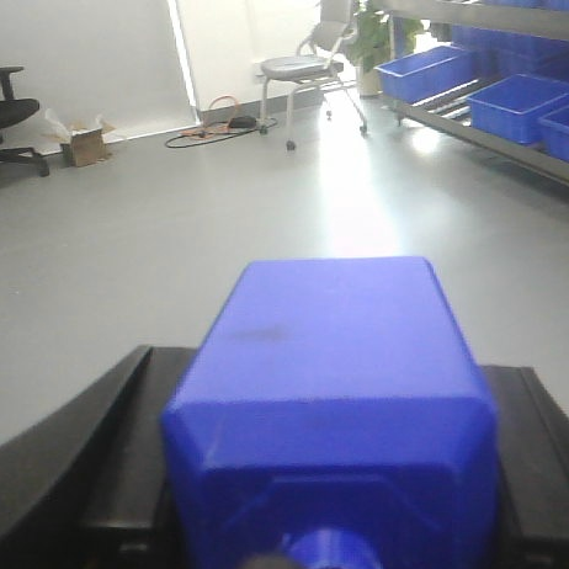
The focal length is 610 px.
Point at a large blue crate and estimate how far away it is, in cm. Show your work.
Pixel: (411, 79)
Edges: (382, 88), (475, 57)
Size in the image = sqrt((475 - 382)^2 + (88 - 57)^2) = 98 px
Real size: about 52.1 cm
Depth = focal length * real size / size in the image = 610 * 52.1 / 98 = 324.3 cm
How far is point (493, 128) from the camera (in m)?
2.66
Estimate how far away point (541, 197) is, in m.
2.57
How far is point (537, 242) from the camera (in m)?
2.25
